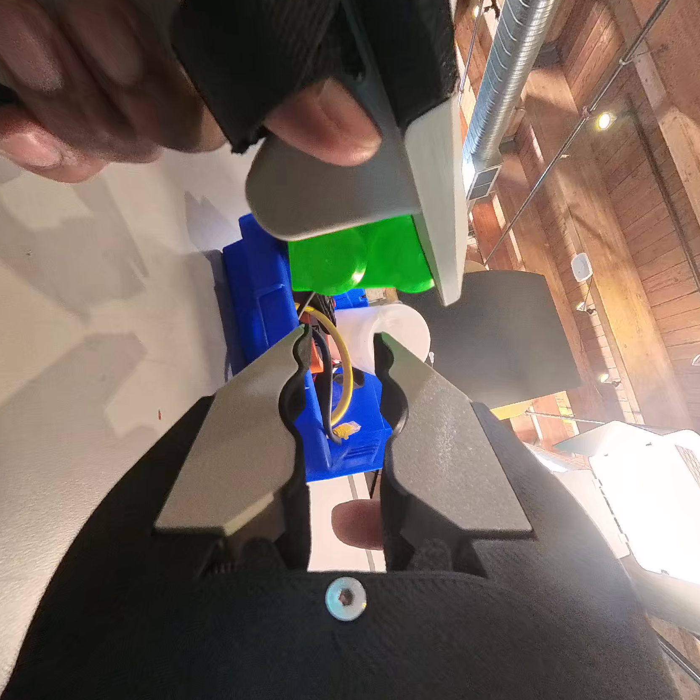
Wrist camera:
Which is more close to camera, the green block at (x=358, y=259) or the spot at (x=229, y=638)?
The spot at (x=229, y=638).
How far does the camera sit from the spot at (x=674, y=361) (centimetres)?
~306.3cm.
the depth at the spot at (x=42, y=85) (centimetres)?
~8.4cm.
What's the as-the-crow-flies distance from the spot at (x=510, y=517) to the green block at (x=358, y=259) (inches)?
~3.6in.
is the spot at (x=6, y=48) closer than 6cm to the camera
No.
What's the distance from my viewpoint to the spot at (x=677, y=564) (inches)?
~20.6in.
